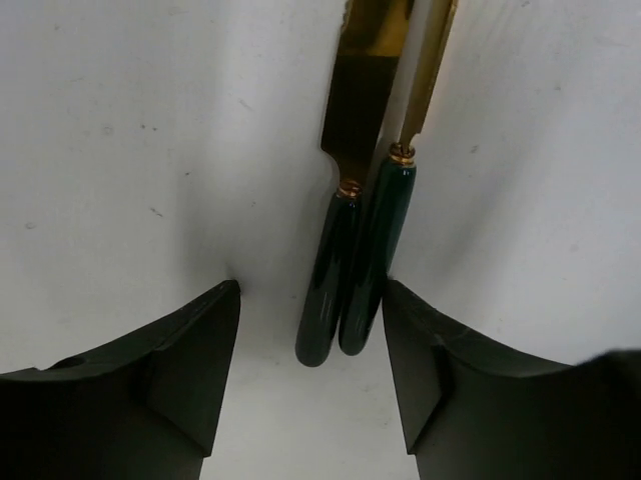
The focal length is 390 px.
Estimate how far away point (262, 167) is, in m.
0.118
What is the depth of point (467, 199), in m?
0.124
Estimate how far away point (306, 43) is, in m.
0.097
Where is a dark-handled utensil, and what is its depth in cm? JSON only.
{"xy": [382, 227], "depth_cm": 12.2}
